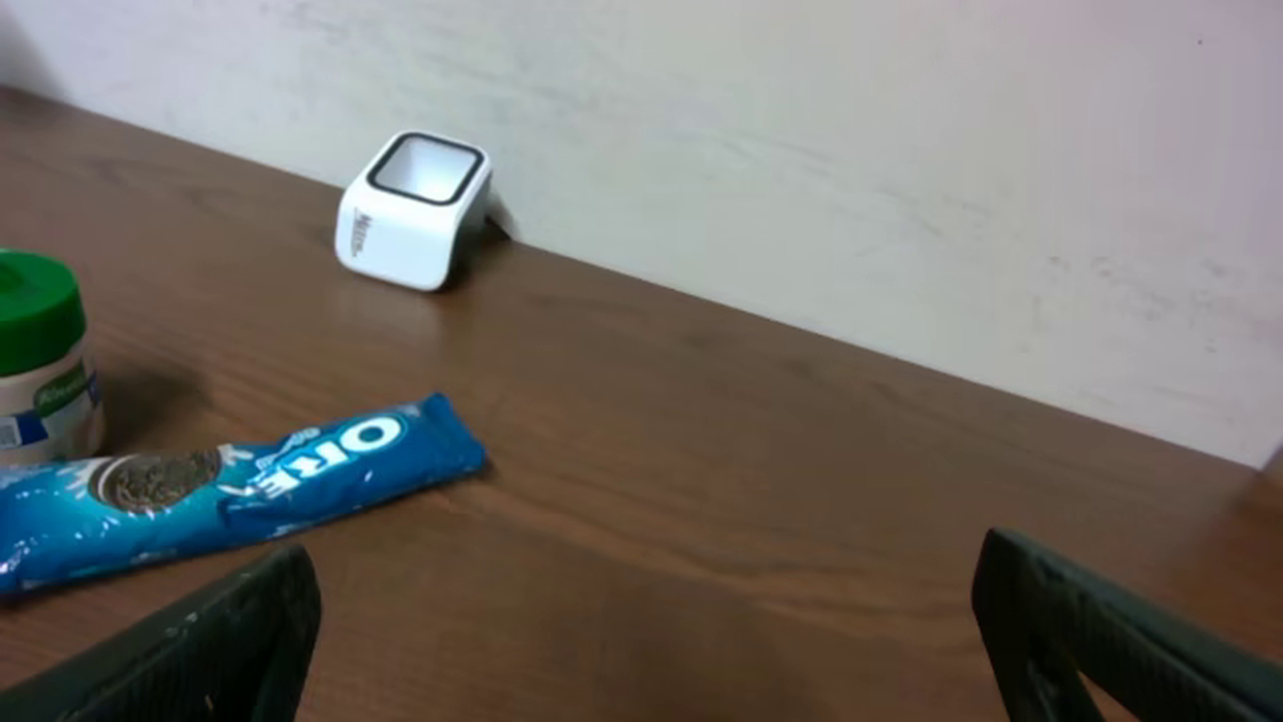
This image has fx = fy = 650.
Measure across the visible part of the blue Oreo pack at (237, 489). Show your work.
Physical size ≈ 4.3 cm
Endpoints: (230, 446), (246, 543)
Size in pixels = √((246 - 230)² + (543 - 446)²) = 98 px
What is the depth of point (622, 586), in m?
0.308
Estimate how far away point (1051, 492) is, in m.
0.478
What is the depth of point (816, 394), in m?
0.516
